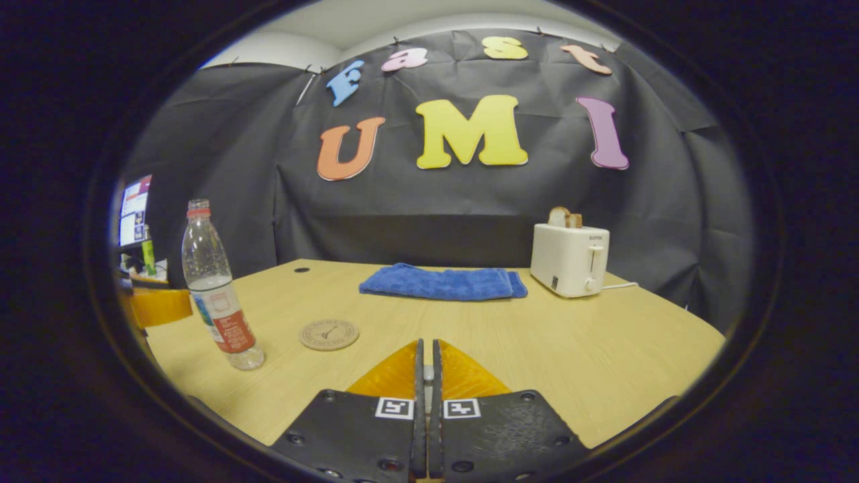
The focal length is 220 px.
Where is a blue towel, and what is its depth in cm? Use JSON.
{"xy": [484, 284], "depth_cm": 48.6}
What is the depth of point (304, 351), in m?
0.244
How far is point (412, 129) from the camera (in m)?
0.656
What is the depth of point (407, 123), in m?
0.656
